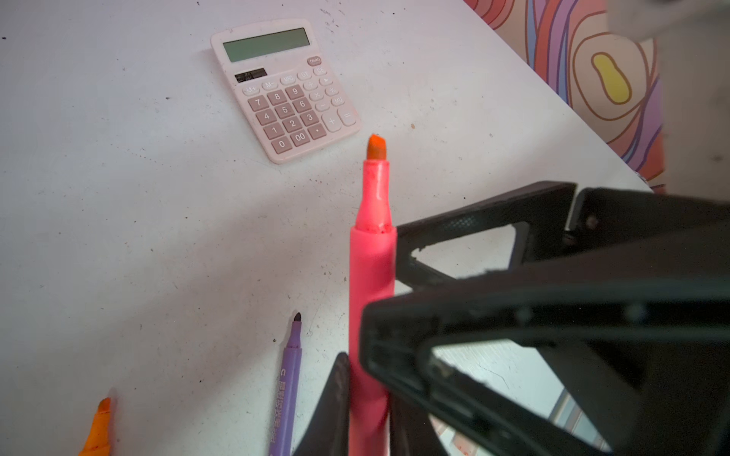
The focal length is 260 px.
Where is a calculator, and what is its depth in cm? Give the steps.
Position in the image: (295, 103)
Edge pixels: (253, 23), (319, 148)
Span in the image = √((319 - 253)² + (148 - 23)²) = 141 px
Actual span ≈ 14.9 cm
Distance from the camera = focal length × actual span / span in the image = 260 × 14.9 / 141 = 27.5 cm
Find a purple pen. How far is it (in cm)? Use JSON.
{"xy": [285, 428], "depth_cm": 18.7}
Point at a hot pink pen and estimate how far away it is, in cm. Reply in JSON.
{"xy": [373, 236], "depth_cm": 7.5}
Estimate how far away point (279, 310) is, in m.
0.226
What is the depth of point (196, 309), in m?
0.212
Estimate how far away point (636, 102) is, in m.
0.437
